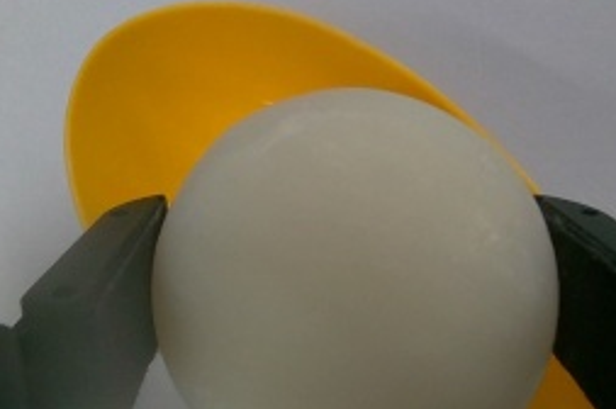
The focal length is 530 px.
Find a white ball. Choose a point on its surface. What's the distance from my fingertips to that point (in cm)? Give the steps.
Where the fingertips would meet: pixel (342, 227), depth ≈ 11.2 cm
White ball: pixel (356, 264), depth ≈ 7.7 cm
Forward = object depth - fingertip depth = 7.7 - 11.2 = -3.5 cm
Right of the fingertips ≈ -0.1 cm
Down from the fingertips ≈ 0.3 cm
Straight-line distance = √(forward² + right² + down²) = √((-3.5)² + (-0.1)² + 0.3²) = 3.5 cm
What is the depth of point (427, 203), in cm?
7.7
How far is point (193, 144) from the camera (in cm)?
14.7
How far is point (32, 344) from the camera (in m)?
0.067
